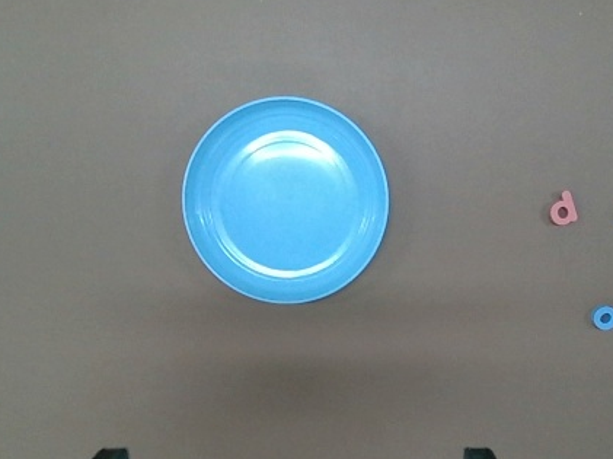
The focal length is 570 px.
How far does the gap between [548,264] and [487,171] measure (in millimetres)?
114

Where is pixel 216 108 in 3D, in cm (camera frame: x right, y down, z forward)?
(-8.7, -11.7, 55.8)

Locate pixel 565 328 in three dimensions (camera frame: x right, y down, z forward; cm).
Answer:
(26.6, 10.2, 56.1)

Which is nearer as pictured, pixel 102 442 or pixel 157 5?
pixel 157 5

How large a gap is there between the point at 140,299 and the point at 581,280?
0.448m

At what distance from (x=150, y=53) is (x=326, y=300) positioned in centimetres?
29.7

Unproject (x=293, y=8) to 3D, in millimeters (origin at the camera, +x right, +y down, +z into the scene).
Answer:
(-12, -211, 546)

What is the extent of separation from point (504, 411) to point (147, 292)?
1.273ft

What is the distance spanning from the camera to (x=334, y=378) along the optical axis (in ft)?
1.895

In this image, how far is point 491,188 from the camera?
21.75 inches

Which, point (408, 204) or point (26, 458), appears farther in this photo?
point (26, 458)

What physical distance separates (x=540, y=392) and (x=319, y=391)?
0.230 metres

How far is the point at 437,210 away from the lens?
557mm

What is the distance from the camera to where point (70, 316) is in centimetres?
58.5

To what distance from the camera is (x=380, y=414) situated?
0.578m

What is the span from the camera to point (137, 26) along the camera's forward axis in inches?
21.82

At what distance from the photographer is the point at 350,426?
22.88 inches

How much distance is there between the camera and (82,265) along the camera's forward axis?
58.0 centimetres

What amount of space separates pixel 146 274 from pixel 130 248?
31 millimetres

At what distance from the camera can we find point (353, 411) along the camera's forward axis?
1.901 ft
